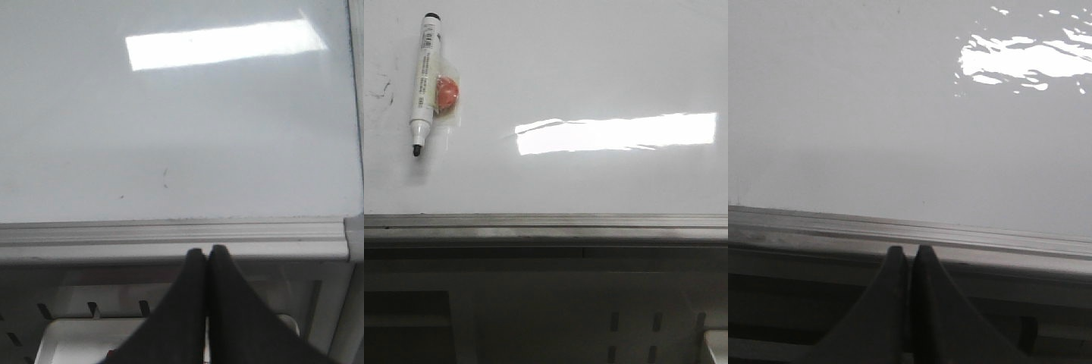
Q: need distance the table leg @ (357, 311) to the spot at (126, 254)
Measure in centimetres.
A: 18.8 centimeters
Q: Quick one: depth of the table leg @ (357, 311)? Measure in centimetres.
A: 26.9 centimeters
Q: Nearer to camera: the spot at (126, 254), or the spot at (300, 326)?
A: the spot at (126, 254)
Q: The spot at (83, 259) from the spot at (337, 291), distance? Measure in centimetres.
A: 17.2 centimeters
